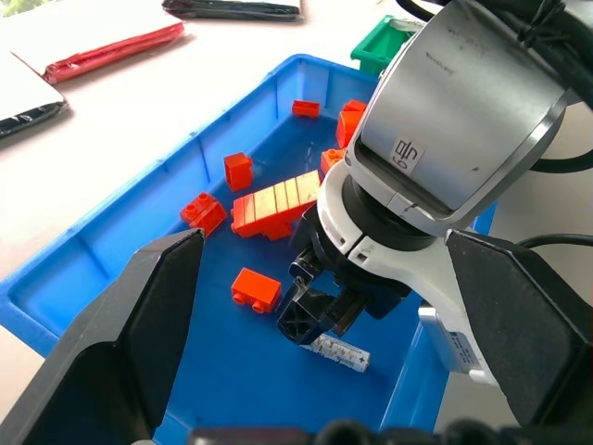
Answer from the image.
Between pixel (354, 377) and pixel (115, 109), the one that lies farther from the camera is pixel (115, 109).
The distance between the lens and pixel (82, 341) is 6 centimeters.
The estimated depth of pixel (548, 351) from the camera is 6 centimeters.
